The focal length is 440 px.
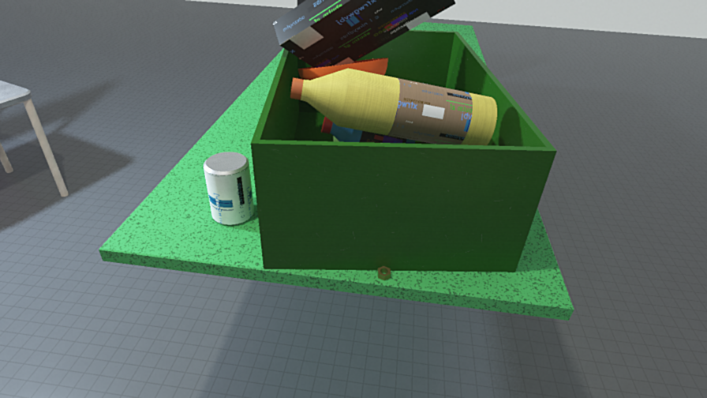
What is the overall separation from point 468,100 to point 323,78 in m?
0.222

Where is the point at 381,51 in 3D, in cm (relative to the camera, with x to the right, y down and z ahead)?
(6.9, -36.2, 108.9)

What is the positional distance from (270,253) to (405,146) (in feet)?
0.872

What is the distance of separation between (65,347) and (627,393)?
160.2 centimetres

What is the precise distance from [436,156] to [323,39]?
0.411 meters

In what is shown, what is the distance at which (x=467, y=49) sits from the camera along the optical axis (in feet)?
3.146

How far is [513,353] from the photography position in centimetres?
133.0

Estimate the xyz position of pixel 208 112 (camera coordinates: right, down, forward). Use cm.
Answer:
(-86.2, -51.5, 263.9)

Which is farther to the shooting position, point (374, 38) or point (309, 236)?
point (374, 38)

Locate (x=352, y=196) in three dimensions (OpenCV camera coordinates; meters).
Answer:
(-0.002, -0.004, 0.617)

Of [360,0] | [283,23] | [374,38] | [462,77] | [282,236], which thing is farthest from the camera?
[462,77]

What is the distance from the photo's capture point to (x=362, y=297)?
1.489 meters

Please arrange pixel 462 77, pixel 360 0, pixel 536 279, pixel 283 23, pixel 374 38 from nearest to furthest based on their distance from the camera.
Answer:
pixel 536 279 < pixel 360 0 < pixel 283 23 < pixel 374 38 < pixel 462 77

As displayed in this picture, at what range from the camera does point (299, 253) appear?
2.217 feet

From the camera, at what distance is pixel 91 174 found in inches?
80.29

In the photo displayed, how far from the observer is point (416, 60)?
3.619 feet

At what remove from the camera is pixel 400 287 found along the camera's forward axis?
2.212 feet

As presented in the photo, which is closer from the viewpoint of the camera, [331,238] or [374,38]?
[331,238]

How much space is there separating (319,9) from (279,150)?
0.364 meters

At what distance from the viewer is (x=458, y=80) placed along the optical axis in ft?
3.375

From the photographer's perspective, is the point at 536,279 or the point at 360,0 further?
the point at 360,0

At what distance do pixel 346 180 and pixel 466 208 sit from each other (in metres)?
0.179

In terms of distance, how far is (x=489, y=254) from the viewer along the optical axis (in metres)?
0.686
